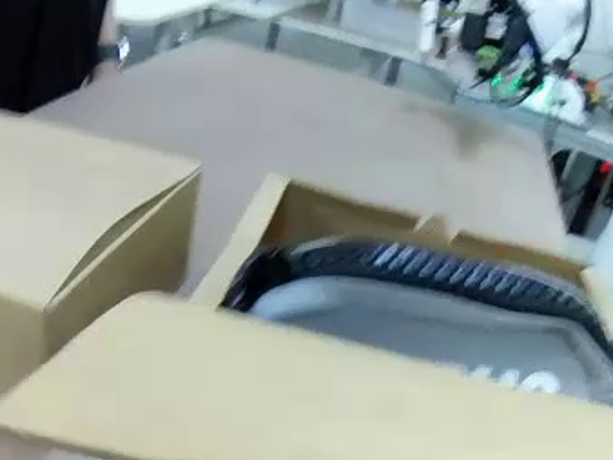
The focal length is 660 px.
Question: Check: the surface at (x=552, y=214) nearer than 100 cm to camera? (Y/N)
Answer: Y

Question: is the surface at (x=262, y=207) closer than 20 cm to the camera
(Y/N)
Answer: N

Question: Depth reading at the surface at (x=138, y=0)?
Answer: 139.3 cm.

